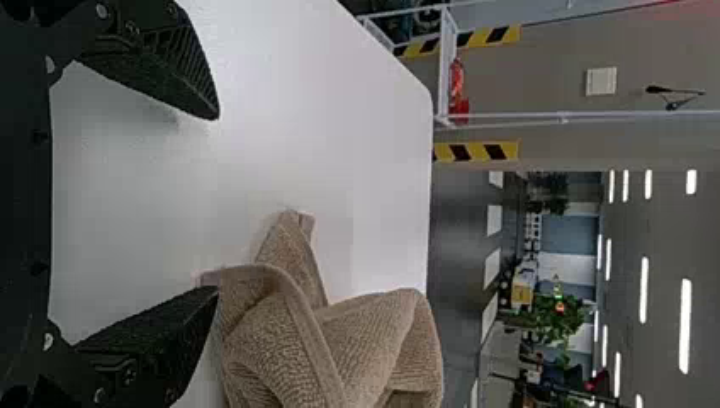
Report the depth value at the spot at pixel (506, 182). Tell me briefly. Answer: From the viewpoint of this photo, the spot at pixel (506, 182) is 884 centimetres away.
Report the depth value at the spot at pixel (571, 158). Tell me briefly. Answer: From the viewpoint of this photo, the spot at pixel (571, 158) is 191 centimetres away.
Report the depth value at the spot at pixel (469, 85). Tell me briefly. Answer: From the viewpoint of this photo, the spot at pixel (469, 85) is 208 centimetres away.
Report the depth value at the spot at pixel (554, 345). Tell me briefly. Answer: From the viewpoint of this photo, the spot at pixel (554, 345) is 815 centimetres away.
